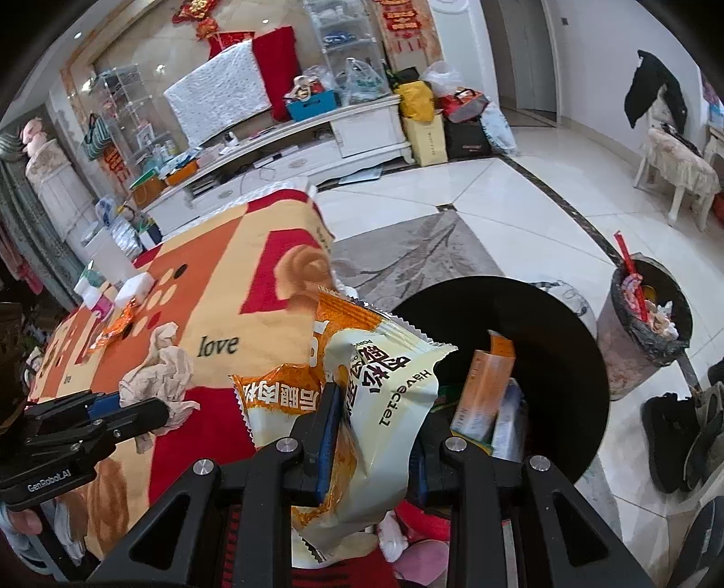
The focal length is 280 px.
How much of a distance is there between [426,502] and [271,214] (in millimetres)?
433

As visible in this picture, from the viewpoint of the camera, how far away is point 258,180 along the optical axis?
156.0 cm

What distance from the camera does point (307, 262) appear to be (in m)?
0.31

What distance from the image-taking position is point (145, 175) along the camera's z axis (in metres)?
1.36

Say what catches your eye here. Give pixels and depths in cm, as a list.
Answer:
- orange packet (486, 389): 25.7 cm
- tissue (158, 375): 14.0 cm
- bin (570, 362): 19.8 cm

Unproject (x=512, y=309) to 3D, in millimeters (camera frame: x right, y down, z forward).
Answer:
(139, -11, 237)

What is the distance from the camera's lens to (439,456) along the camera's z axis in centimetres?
7.6

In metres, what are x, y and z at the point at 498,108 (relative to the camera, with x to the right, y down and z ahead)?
(0.885, -1.404, 1.286)

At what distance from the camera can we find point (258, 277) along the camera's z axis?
0.30 m

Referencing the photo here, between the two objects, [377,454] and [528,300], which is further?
[528,300]

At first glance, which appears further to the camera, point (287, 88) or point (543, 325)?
point (287, 88)

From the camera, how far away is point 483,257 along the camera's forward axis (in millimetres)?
929

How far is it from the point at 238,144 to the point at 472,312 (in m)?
1.96

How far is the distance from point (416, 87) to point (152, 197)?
1.90 meters

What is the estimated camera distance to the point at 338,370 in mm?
112

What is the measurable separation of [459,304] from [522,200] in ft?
4.05

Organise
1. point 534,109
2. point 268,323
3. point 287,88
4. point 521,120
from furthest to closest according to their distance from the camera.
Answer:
1. point 534,109
2. point 521,120
3. point 287,88
4. point 268,323

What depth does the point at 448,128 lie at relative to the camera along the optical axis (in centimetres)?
137.5
